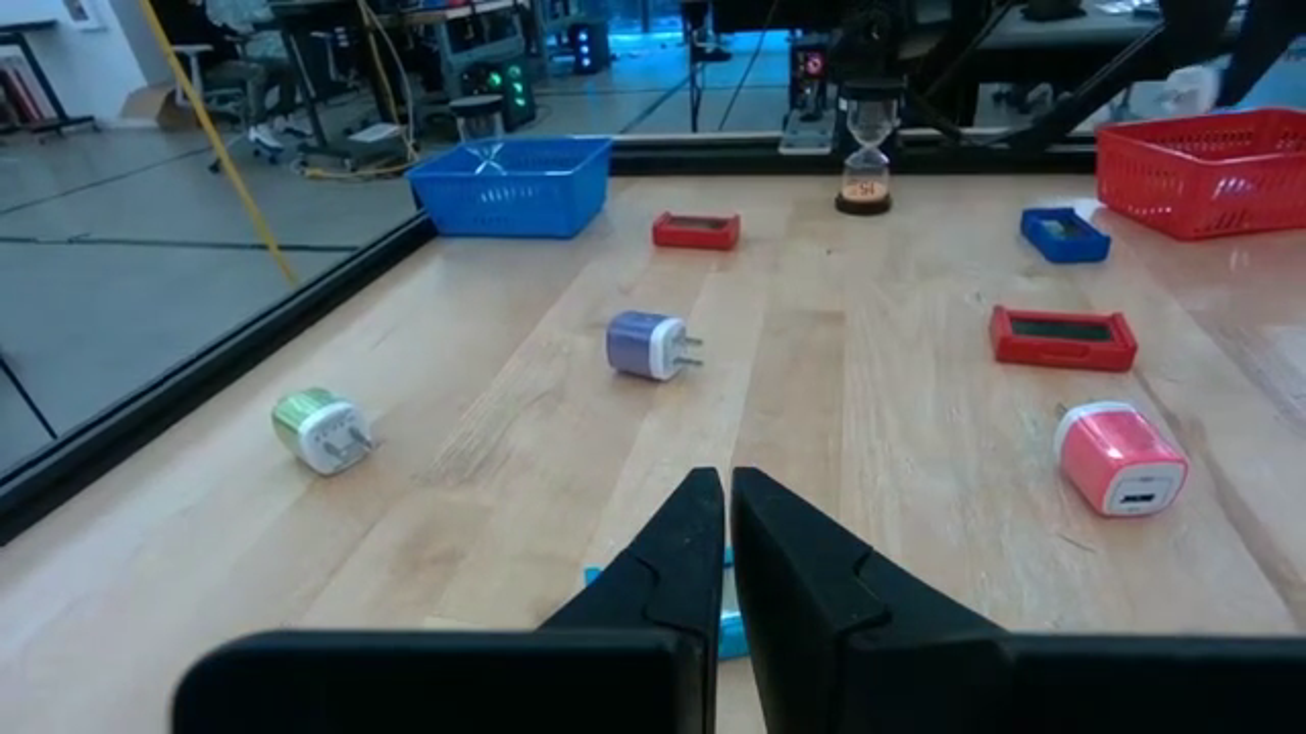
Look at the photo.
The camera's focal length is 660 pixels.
**Question:** Give the depth of the green adapter at (323, 431) relative to the camera. In cm, please. No need to be exact.
**Answer:** 30

**Question:** Which of the two, the purple adapter at (651, 345) or the pink adapter at (1121, 459), is further from the camera?
**Answer:** purple adapter

**Question:** How much distance lies between the green adapter at (323, 431) and the pink adapter at (1121, 459), point to point in cm? No need to be exact.
**Answer:** 32

**Question:** Determine whether the green adapter at (323, 431) is wider than 2 centimetres. Write 1 for yes and 0 for no.
**Answer:** 1

